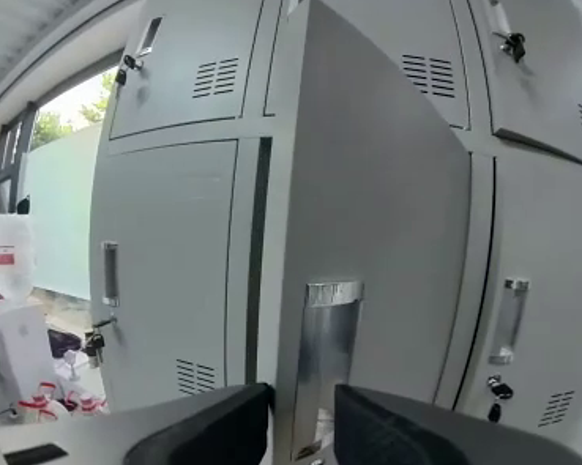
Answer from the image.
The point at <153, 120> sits 344 mm from the camera.
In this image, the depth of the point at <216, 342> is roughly 301 mm.
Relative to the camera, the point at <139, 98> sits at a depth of 357 mm.
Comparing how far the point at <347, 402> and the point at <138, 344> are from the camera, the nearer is the point at <347, 402>.
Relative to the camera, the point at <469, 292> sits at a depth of 235 mm.
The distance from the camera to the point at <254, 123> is 305 mm.
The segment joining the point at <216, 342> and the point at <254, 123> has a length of 300 mm.
